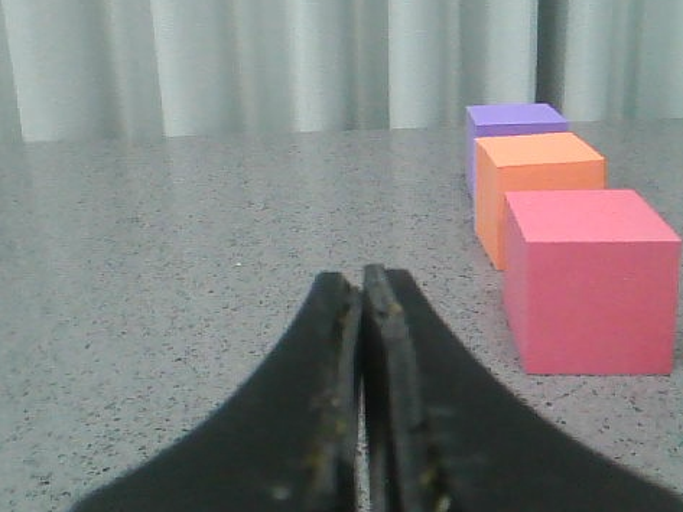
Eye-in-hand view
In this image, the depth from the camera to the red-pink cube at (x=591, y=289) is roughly 28.6 cm.
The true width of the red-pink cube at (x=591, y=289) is 7.5 cm.
